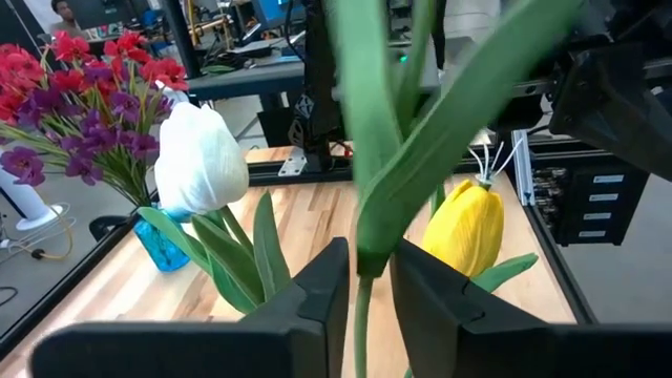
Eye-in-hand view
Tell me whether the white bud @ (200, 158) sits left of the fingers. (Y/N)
Y.
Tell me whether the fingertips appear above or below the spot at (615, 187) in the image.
Below.
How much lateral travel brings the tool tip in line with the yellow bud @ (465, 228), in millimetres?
right by 43
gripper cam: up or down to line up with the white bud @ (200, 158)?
up
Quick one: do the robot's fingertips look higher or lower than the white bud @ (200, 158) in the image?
Lower.
